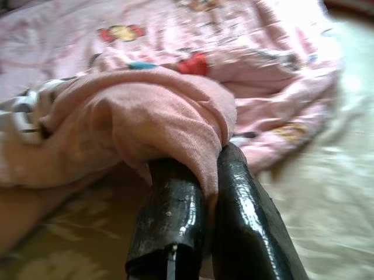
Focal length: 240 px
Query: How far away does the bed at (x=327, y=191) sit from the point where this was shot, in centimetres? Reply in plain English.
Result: Approximately 38.0 cm.
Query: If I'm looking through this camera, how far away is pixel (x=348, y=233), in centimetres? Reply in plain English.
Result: Maybe 33.7 cm.
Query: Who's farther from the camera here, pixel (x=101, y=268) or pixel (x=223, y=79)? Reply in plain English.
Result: The more distant is pixel (x=223, y=79).
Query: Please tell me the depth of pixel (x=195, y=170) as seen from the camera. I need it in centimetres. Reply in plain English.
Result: The camera is 6.1 cm from pixel (x=195, y=170).
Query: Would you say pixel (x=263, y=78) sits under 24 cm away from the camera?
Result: no
